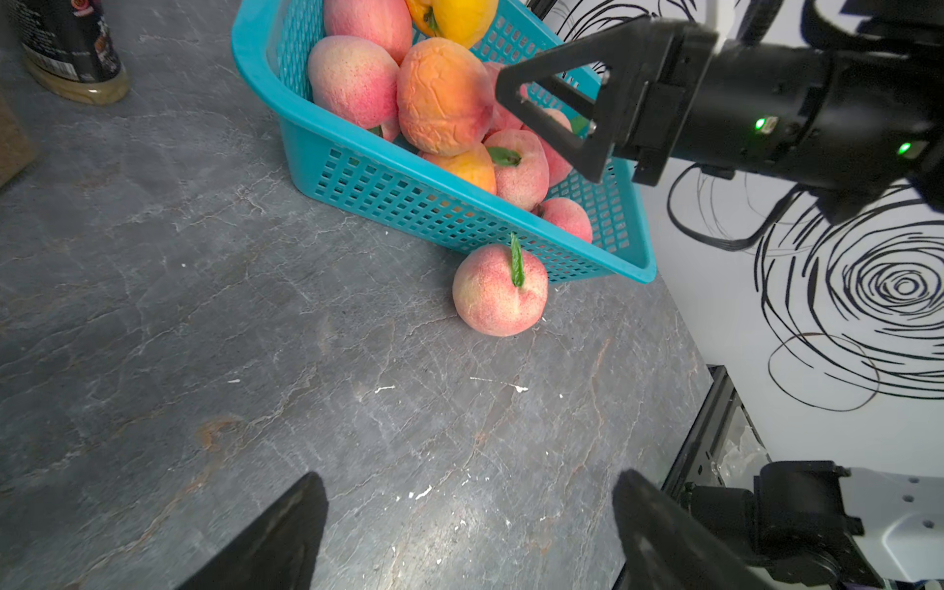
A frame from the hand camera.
Query: Give the red peach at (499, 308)'s coordinates in the camera frame, in m, with axes x right, y up, z forward.
Result: (0.024, -0.007, 0.252)
Query: Estimate the position of the green leaf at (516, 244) with respect to the gripper's fingertips: three numbers x, y, z in m, camera axes x right, y up, z forward.
Result: (0.037, 0.090, 0.163)
